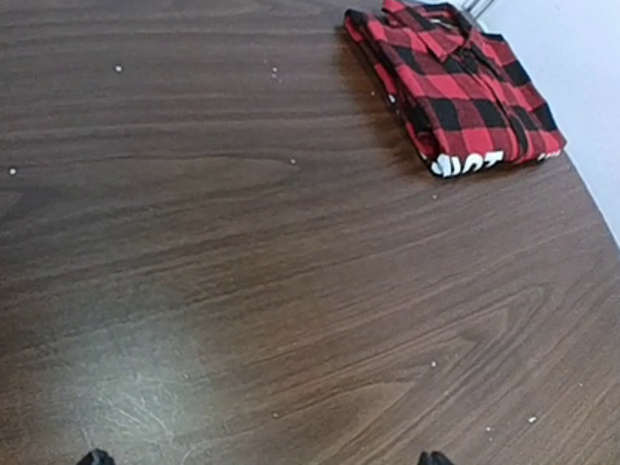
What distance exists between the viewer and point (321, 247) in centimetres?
36.8

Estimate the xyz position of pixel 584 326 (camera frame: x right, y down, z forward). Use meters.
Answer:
(0.310, 0.106, 0.504)

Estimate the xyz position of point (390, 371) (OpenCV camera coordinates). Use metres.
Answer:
(0.059, 0.099, 0.349)

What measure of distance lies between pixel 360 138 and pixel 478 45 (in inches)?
10.51

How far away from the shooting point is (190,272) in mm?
307

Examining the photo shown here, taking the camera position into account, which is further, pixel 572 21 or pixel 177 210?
pixel 572 21

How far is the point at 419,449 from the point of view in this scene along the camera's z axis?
330 millimetres

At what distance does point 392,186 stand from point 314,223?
10.1cm

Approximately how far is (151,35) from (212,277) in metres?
0.216

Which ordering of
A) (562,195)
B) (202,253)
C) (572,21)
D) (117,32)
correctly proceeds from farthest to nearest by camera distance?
(572,21) > (562,195) > (117,32) > (202,253)

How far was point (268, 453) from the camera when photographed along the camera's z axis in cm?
27.8

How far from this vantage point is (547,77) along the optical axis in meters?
0.736

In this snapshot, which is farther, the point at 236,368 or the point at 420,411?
the point at 420,411

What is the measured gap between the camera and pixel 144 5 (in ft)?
1.295

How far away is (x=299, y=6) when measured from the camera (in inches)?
19.91

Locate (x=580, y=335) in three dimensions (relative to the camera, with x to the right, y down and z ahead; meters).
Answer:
(0.297, 0.112, 0.492)

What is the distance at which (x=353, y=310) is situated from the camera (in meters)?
0.357

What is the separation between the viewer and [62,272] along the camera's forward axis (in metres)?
0.265

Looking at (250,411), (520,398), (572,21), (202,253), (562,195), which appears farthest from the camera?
(572,21)

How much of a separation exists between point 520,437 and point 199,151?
35.2cm

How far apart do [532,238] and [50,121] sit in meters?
0.482

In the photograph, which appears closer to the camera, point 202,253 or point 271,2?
point 202,253

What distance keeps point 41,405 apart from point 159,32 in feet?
1.012
